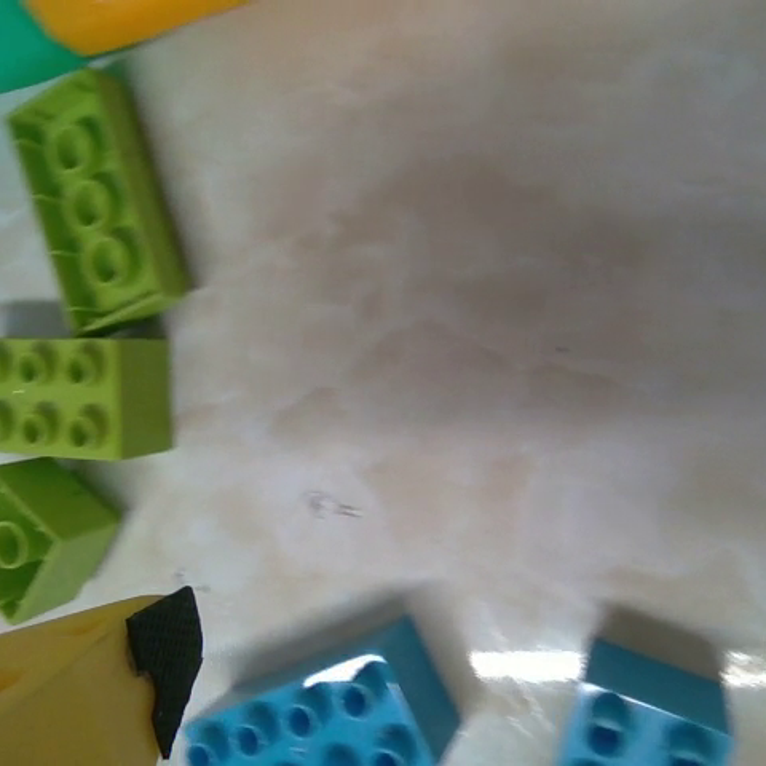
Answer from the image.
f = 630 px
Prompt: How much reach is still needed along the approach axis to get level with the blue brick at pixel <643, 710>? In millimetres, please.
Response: 16 mm ahead.

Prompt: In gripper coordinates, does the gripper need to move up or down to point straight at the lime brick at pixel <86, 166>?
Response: It's up in the gripper's frame.

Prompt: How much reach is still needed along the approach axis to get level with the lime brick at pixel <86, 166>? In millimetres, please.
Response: 106 mm ahead.

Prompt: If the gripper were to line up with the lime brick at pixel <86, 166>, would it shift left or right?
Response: For the lime brick at pixel <86, 166>, it's left.

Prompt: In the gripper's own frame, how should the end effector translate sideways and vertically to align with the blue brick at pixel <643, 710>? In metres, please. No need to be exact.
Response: Go 0.03 m right and 0.04 m down.

